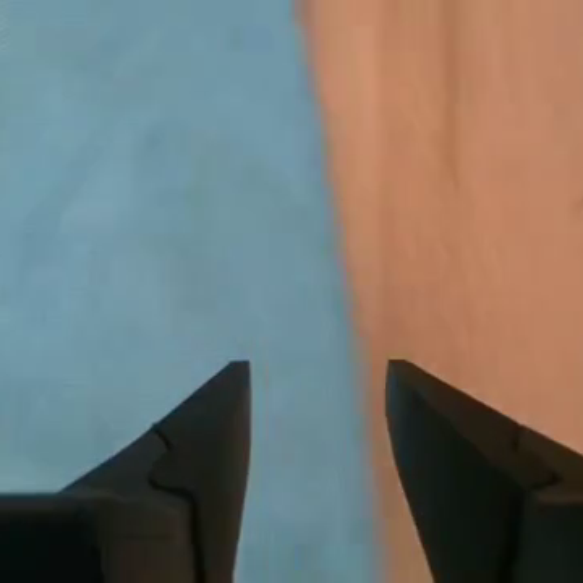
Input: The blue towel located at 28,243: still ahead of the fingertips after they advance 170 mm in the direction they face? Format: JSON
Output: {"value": false}
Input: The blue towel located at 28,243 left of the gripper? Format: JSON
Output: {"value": true}
